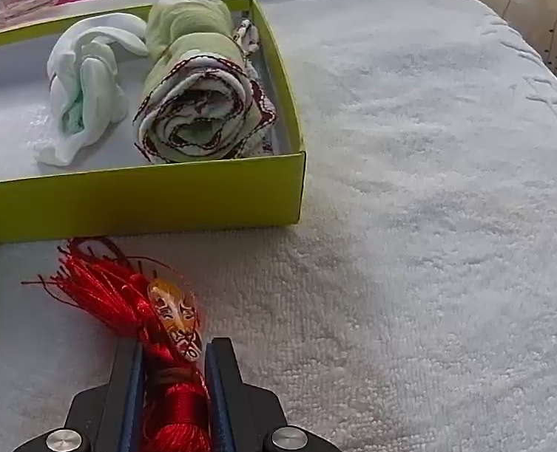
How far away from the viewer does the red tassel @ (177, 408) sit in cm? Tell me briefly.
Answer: Somewhere near 9.8 centimeters.
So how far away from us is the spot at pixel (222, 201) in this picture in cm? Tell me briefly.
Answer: Depth: 15.4 centimeters.
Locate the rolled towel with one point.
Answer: (201, 97)
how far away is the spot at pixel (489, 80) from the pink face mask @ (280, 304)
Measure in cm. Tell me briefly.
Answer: The camera can't see the pink face mask from here.
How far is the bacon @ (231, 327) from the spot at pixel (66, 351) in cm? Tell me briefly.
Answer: I don't see any bacon in this image.
